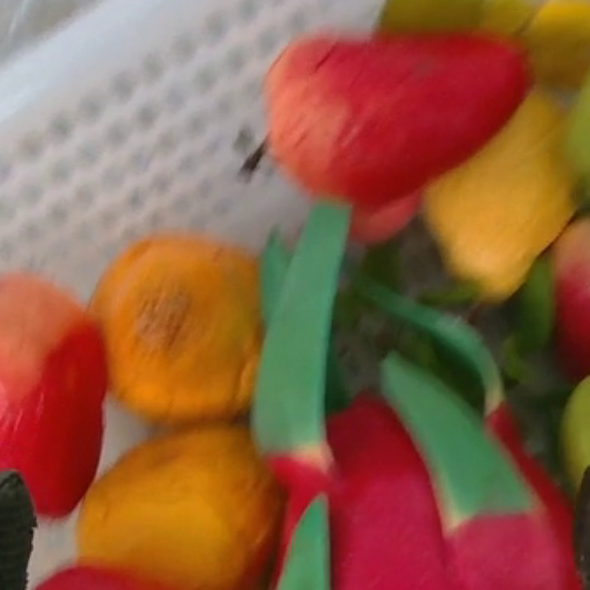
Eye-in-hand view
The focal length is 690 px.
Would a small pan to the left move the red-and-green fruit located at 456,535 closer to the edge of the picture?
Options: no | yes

yes

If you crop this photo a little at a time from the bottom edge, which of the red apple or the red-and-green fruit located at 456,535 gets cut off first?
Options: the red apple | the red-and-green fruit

the red-and-green fruit

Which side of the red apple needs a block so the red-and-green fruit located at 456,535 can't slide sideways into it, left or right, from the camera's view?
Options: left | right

right

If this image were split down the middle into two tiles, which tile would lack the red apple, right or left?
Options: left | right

right

